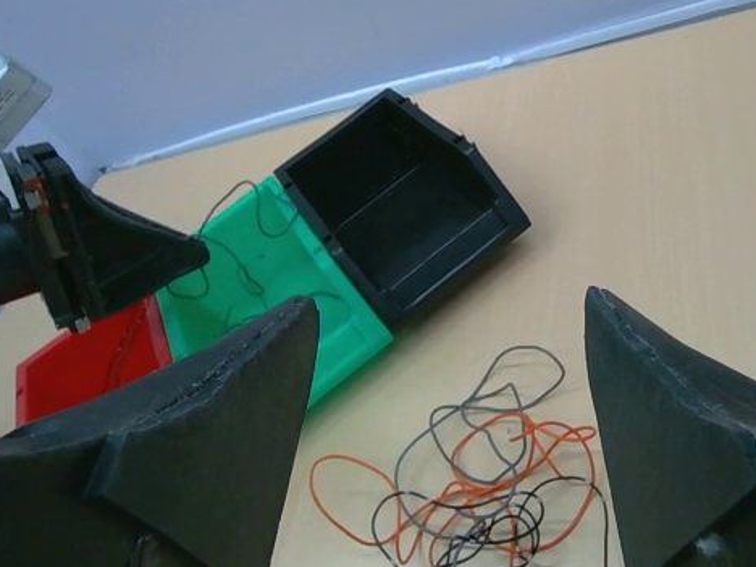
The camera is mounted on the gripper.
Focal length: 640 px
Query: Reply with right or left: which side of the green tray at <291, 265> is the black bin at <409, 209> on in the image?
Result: Right.
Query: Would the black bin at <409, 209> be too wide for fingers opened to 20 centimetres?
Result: No.
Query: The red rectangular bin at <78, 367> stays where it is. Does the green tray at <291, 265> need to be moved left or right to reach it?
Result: Left.
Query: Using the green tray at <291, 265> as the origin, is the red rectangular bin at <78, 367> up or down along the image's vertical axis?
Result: Down.
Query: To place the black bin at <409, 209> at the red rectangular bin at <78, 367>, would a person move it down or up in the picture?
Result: Down.
